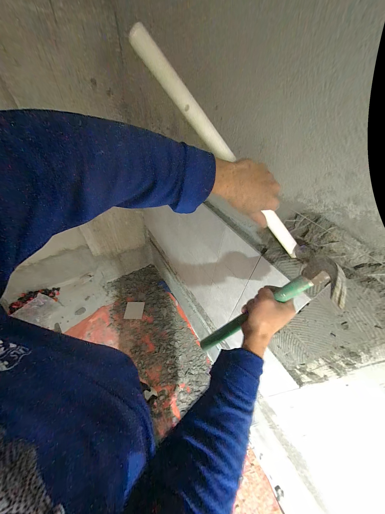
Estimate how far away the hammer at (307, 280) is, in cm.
35.4
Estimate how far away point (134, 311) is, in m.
1.500
